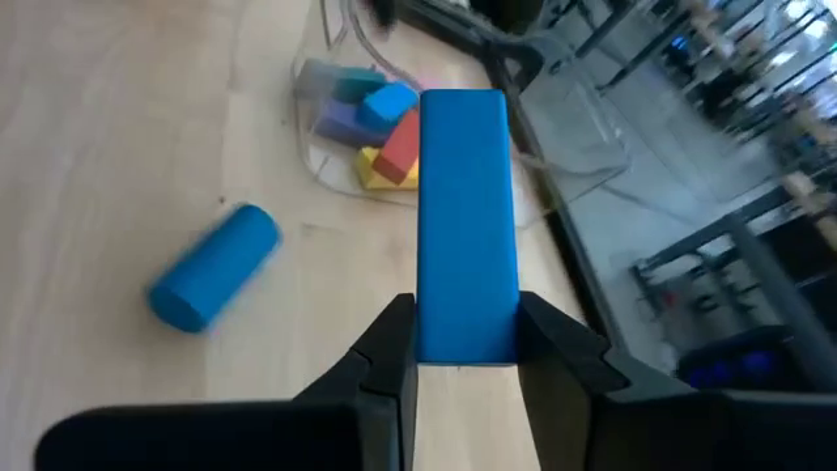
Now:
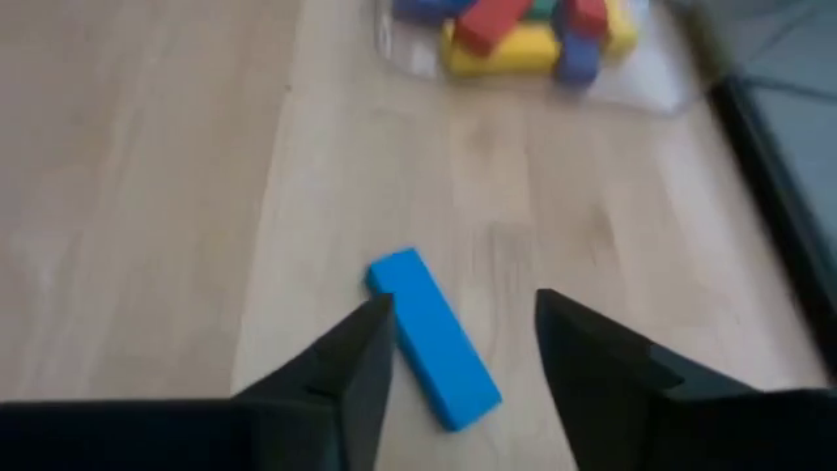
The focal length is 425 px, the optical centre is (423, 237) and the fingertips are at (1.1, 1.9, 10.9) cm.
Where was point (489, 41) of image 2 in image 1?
[403, 172]
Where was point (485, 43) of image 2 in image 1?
[400, 174]
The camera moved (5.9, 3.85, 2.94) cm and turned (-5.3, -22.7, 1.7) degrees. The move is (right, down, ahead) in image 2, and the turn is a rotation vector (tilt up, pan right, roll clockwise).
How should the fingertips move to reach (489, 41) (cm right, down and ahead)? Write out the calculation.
Same point in image 1: (403, 172)
Lens distortion: small
Corrected for the turn = (403, 172) rotated by (5.3, 22.7, -1.7) degrees = (576, 123)
Parallax in x = 576 - 489 = 87 px
Pixels from centre = 576 - 423 = 153 px
Depth = (focal length * move right - pixels from centre * move ahead) / parallax = (425 * 5.9 - 153 * 2.94) / 87 = (2507.5 - 449.82) / 87 = 2057.68 / 87 = 23.7 cm
Right of the camera = (x - centre x) * depth / focal length = (489 - 423) * 23.7 / 425 = 3.7 cm
Down from the camera = (y - centre y) * depth / focal length = (41 - 237) * 23.7 / 425 = -10.9 cm
Offset = (right, down, depth) - fingertips = (3.7, -10.9, 23.7) - (1.1, 1.9, 10.9) = (2.6, -12.8, 12.8) cm
Between the fingers? no
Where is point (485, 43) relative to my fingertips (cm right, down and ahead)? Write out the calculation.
Same point in image 1: (400, 174)
Lens distortion: small
Corrected for the turn = (400, 174) rotated by (5.3, 22.7, -1.7) degrees = (573, 126)
Parallax in x = 573 - 485 = 88 px
Pixels from centre = 573 - 423 = 150 px
Depth = (focal length * move right - pixels from centre * move ahead) / parallax = (425 * 5.9 - 150 * 2.94) / 88 = (2507.5 - 441) / 88 = 2066.5 / 88 = 23.5 cm
Right of the camera = (x - centre x) * depth / focal length = (485 - 423) * 23.5 / 425 = 3.4 cm
Down from the camera = (y - centre y) * depth / focal length = (43 - 237) * 23.5 / 425 = -10.7 cm
Offset = (right, down, depth) - fingertips = (3.4, -10.7, 23.5) - (1.1, 1.9, 10.9) = (2.3, -12.6, 12.6) cm
Between the fingers? no
